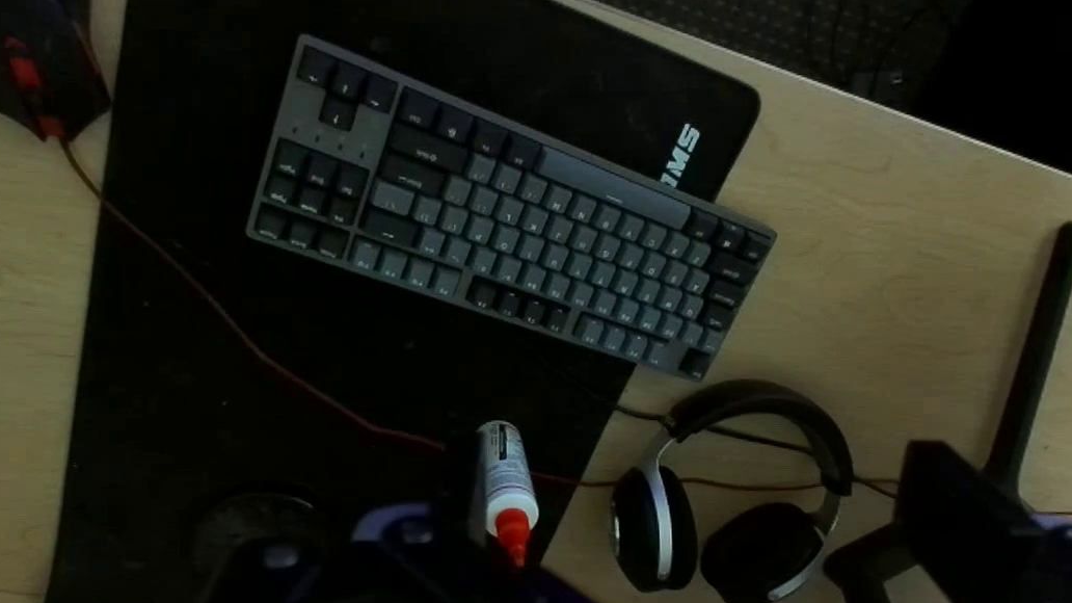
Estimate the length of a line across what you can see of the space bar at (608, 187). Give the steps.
True size: about 11.2 cm
Edge pixels: (541, 160), (687, 219)
Apparent size = sqrt((687 - 541)^2 + (219 - 160)^2) = 157 px
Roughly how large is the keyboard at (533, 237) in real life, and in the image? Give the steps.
True size: about 35.0 cm
Edge pixels: (272, 133), (733, 318)
Apparent size = sqrt((733 - 272)^2 + (318 - 133)^2) = 497 px
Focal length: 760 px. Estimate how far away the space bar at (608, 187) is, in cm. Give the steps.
Distance from the camera = focal length * true size / apparent size = 760 * 11.2 / 157 = 54.2 cm
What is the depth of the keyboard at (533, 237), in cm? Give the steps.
Distance from the camera = focal length * true size / apparent size = 760 * 35.0 / 497 = 53.5 cm
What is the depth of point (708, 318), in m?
0.59
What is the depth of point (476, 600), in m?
0.09
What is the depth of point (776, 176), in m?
0.57
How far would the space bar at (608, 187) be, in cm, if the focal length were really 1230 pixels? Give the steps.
Distance from the camera = focal length * true size / apparent size = 1230 * 11.2 / 157 = 87.7 cm
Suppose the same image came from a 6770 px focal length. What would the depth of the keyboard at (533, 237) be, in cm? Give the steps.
Distance from the camera = focal length * true size / apparent size = 6770 * 35.0 / 497 = 476.8 cm
